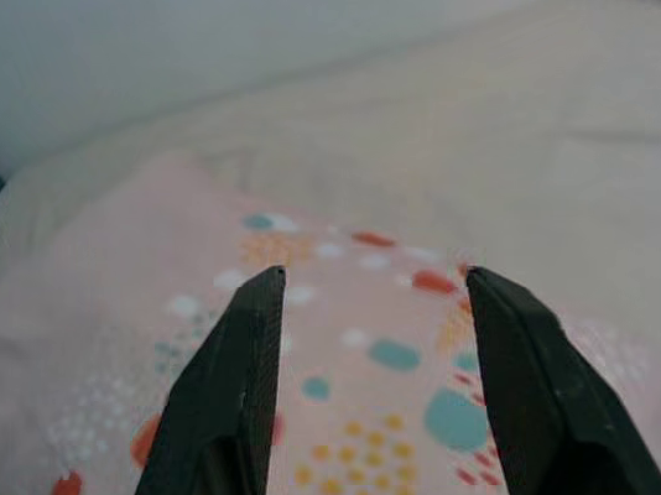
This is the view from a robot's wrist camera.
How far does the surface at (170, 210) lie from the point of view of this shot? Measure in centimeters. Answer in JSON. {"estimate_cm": 45.2}
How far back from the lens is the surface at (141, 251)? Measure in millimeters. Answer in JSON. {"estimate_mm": 407}
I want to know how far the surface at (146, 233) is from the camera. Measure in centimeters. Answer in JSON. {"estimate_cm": 42.8}
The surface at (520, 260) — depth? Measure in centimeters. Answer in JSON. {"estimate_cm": 51.4}
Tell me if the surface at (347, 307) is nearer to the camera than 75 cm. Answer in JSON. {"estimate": true}
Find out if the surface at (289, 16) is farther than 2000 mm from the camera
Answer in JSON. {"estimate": false}
